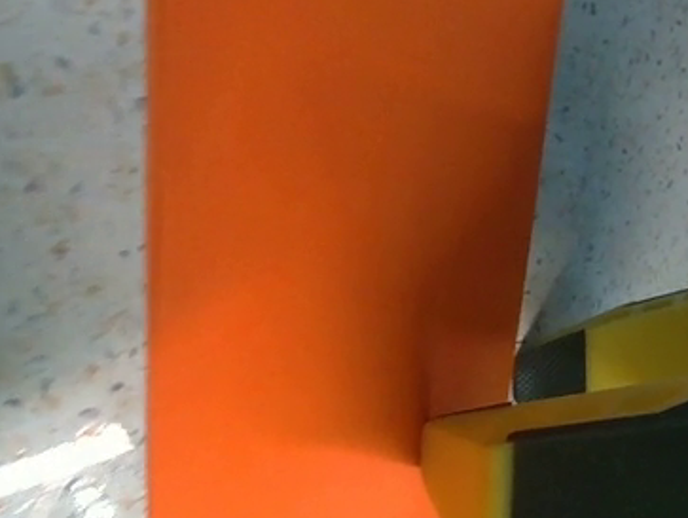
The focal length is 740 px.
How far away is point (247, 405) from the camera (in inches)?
5.50

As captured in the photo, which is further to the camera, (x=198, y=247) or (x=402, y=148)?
(x=402, y=148)

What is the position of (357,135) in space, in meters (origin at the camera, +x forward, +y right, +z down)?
(0.147, 0.002, -0.024)

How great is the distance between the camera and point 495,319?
0.632 ft

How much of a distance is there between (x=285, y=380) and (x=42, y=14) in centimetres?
7.9

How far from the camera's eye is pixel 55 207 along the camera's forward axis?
106 mm

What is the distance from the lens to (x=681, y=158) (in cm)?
26.9

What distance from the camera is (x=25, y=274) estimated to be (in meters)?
0.104

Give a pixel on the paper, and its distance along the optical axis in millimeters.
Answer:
(323,190), 143 millimeters

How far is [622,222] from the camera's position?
0.245m

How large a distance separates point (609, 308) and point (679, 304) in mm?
51

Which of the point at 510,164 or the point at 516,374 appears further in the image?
the point at 516,374

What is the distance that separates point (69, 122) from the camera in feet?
0.347

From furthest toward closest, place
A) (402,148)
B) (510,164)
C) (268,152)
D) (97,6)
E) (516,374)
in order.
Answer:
1. (516,374)
2. (510,164)
3. (402,148)
4. (268,152)
5. (97,6)

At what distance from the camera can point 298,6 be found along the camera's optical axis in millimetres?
133

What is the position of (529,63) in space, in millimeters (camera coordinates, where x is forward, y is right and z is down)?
(183, 44, -46)

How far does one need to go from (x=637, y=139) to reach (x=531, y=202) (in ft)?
0.222

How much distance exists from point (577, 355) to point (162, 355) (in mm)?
128
